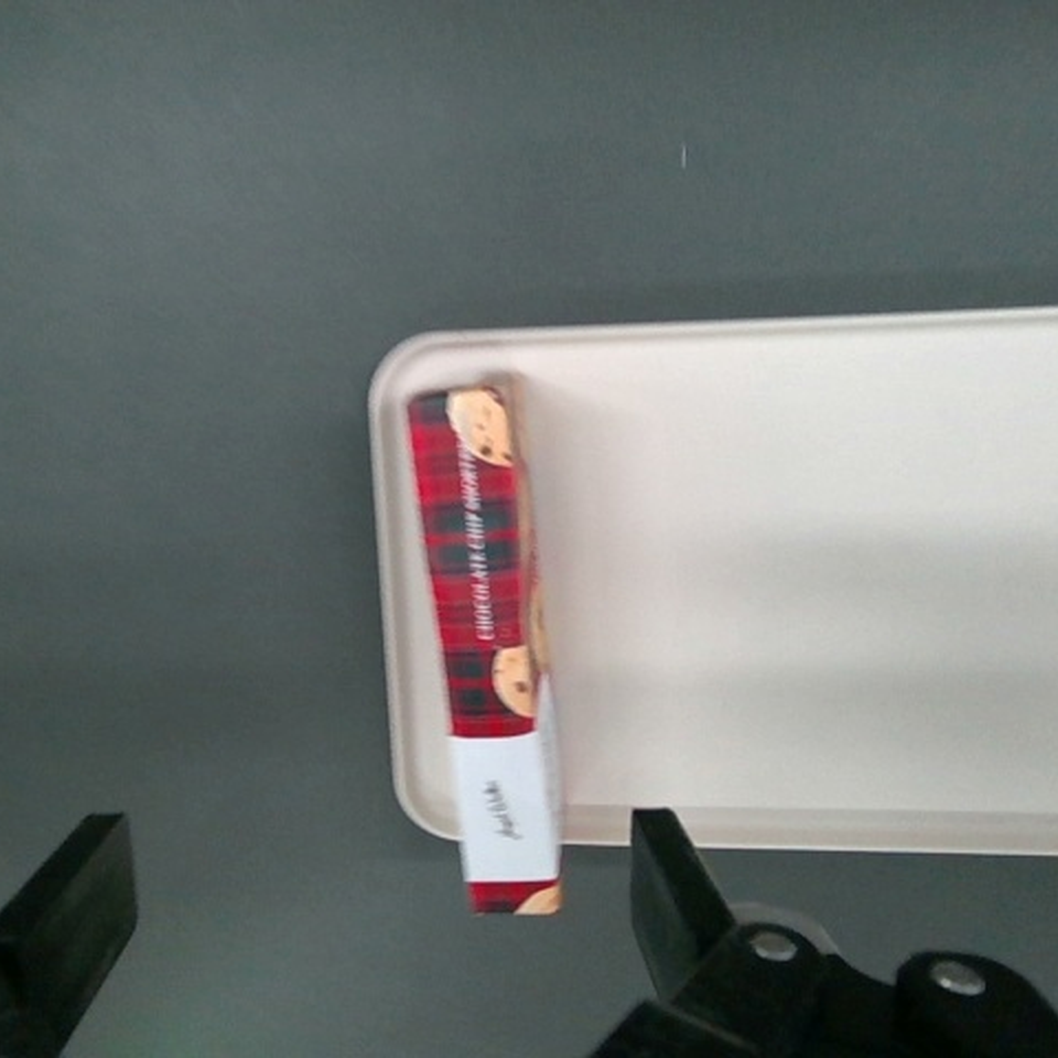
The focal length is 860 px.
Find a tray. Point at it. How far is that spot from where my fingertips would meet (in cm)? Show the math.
Where the fingertips would meet: at (374, 814), depth ≈ 16.3 cm
Tray: at (840, 541), depth ≈ 40.2 cm
Ahead = object depth − fingertip depth = 40.2 − 16.3 = 23.9 cm
Right of the fingertips ≈ 20.2 cm
Down from the fingertips ≈ -5.2 cm
Total distance = √(ahead² + right² + down²) = √(23.9² + 20.2² + (-5.2)²) = 31.7 cm
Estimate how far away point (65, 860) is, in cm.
13.0
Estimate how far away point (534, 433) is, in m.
0.407
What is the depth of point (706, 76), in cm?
36.5
